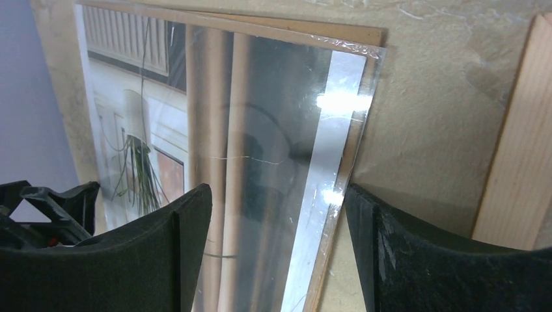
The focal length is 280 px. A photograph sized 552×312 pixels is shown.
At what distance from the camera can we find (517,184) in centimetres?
10.7

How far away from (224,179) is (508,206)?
167 mm

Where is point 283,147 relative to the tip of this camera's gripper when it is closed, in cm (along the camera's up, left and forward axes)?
(2.3, -0.3, 1.9)

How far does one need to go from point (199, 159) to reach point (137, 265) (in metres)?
0.156

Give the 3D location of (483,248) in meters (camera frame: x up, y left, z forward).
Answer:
(-0.021, -0.049, 0.067)

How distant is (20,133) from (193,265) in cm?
44.0

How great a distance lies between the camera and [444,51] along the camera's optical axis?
0.360 feet

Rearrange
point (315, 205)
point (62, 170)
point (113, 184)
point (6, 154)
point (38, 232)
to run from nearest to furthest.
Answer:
point (315, 205)
point (38, 232)
point (113, 184)
point (6, 154)
point (62, 170)

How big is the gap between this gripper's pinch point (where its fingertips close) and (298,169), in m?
0.023

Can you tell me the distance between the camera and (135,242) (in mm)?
74

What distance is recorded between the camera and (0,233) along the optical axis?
256 millimetres

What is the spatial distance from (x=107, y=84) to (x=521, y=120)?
12.76 inches

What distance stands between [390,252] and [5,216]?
0.331m

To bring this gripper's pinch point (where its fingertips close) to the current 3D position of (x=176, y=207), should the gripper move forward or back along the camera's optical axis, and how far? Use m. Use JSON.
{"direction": "back", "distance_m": 0.043}

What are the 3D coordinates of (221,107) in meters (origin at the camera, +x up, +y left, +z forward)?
(0.036, 0.040, 0.192)

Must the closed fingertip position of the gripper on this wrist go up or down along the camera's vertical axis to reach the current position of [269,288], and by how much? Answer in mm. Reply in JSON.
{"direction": "down", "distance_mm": 82}

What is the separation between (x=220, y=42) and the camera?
0.577 feet

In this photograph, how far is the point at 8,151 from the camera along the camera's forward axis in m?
0.391

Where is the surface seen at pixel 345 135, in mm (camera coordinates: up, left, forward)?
(13, -33, 143)

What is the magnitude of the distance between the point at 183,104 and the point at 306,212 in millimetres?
125

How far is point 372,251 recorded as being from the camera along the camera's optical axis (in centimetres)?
10.7

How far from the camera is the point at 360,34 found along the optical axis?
4.97 inches

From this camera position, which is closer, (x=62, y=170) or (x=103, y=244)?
(x=103, y=244)

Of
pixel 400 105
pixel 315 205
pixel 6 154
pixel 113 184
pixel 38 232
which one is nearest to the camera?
pixel 400 105

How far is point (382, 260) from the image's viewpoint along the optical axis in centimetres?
9.6

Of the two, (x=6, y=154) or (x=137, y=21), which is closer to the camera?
(x=137, y=21)

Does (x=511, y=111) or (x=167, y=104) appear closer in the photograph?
(x=511, y=111)
